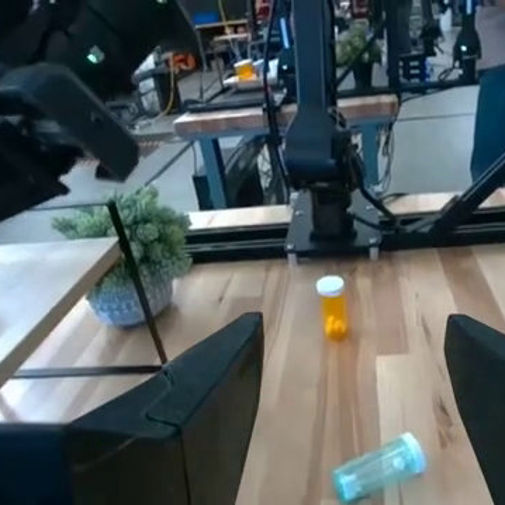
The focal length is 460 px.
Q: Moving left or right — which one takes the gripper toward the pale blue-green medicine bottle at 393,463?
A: right
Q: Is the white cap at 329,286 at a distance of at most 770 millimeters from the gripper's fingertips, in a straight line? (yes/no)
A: yes
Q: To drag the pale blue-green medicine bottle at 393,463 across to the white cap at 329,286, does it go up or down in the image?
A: up
